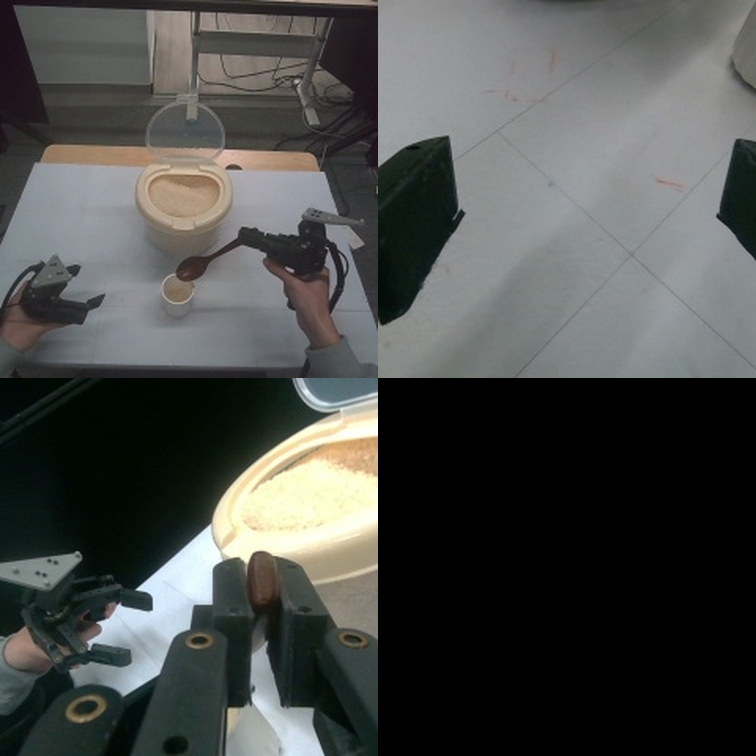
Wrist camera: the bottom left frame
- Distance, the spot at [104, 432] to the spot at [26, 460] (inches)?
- 10.1 in
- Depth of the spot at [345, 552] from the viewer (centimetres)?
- 16.4 cm
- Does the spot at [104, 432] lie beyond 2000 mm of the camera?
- No
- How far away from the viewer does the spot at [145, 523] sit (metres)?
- 1.290 m
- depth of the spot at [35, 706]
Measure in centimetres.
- 48.0 cm
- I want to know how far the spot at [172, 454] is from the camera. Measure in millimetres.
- 1275 mm
